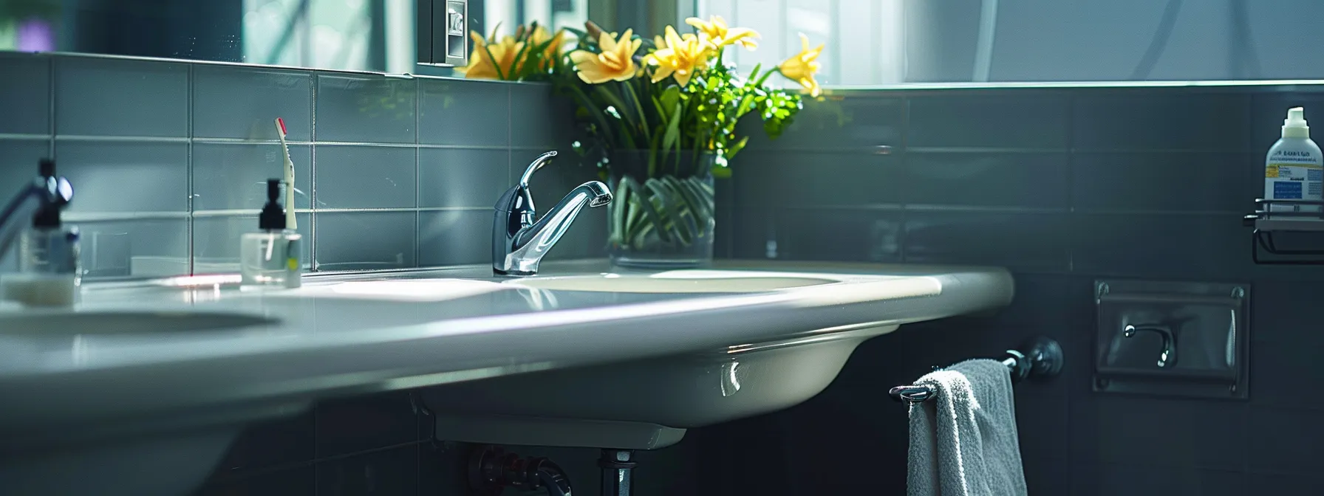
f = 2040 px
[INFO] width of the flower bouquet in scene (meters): 0.4
